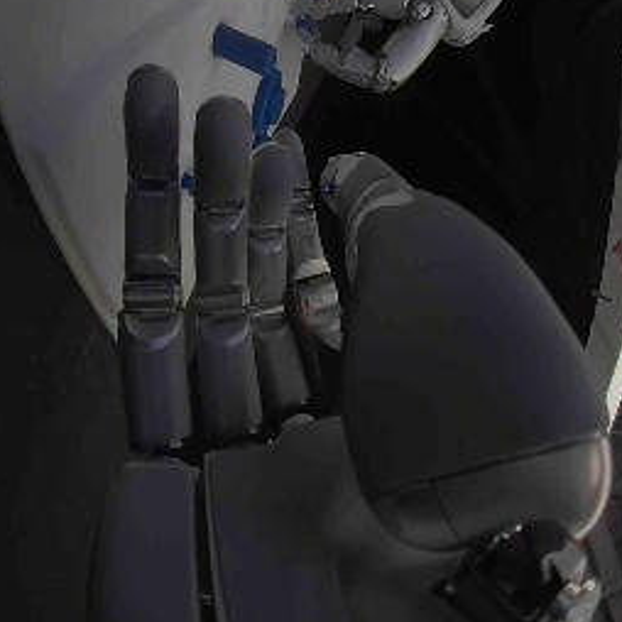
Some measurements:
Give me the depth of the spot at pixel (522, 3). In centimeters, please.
About 67 cm.
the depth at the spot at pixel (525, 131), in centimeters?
It's about 79 cm away.
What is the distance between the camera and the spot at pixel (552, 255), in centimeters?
It's roughly 92 cm from the lens.
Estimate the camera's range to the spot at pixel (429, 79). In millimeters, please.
Roughly 723 mm.
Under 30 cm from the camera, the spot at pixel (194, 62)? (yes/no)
Yes
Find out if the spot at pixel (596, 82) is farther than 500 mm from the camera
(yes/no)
Yes
